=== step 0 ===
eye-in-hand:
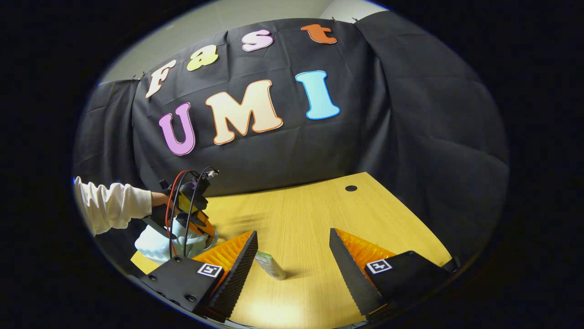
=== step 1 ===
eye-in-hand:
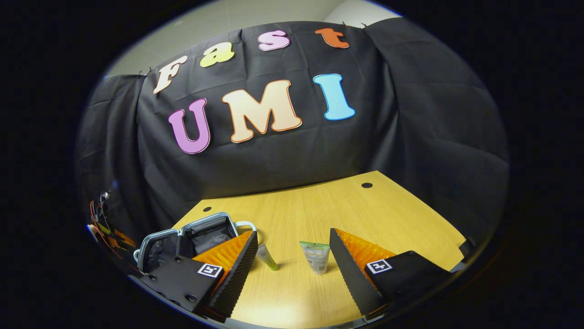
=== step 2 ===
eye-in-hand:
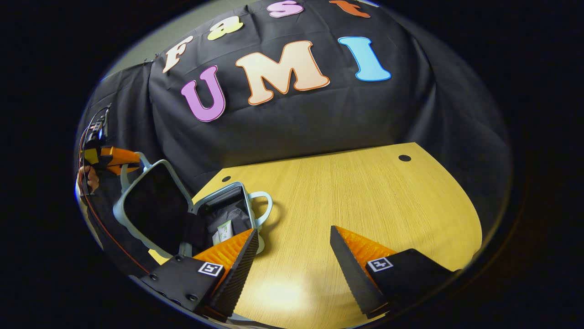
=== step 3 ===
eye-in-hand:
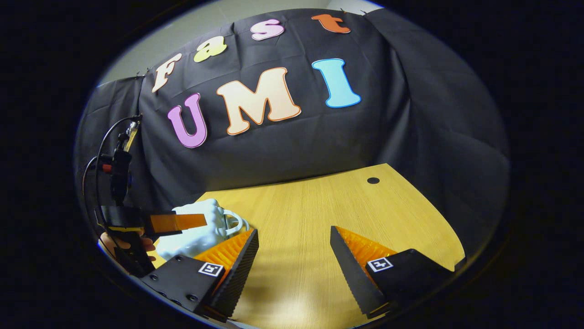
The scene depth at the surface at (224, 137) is 67.2cm.
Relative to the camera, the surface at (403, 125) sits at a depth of 58.5cm.
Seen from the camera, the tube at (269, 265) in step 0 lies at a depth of 22.6cm.
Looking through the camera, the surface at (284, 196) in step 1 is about 73.2cm away.
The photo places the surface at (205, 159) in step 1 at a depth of 71.9cm.
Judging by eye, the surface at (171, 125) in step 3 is 62.5cm from the camera.
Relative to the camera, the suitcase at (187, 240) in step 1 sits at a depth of 37.6cm.
